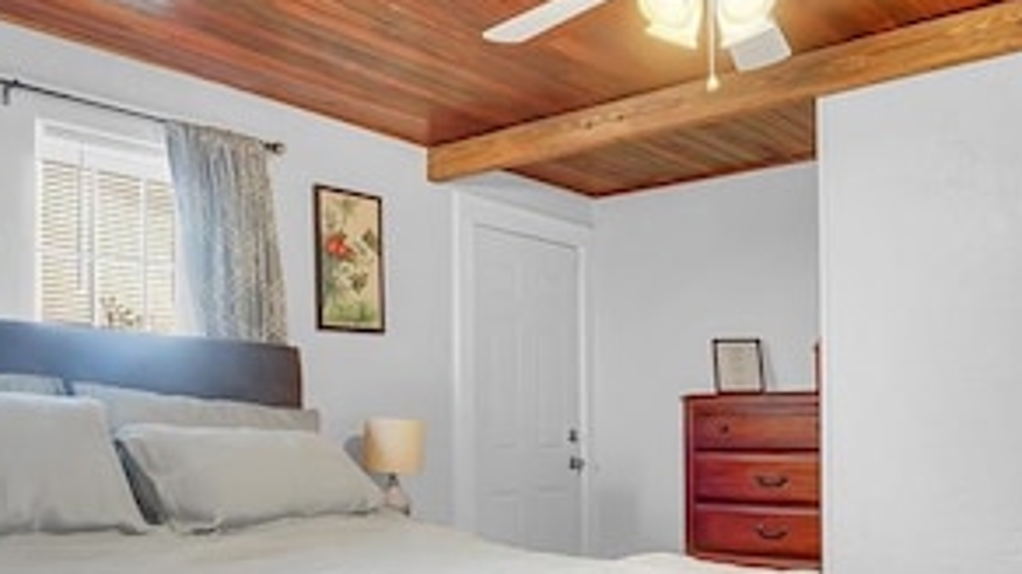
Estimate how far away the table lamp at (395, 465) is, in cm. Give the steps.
Opposite edges: (403, 417), (403, 514)
Real size ≈ 37.5 cm
Size in pixels = 514 − 417 = 97 px
Focal length ≈ 1030 px
Distance = focal length × real size / size in pixels = 1030 × 37.5 / 97 = 398.2 cm
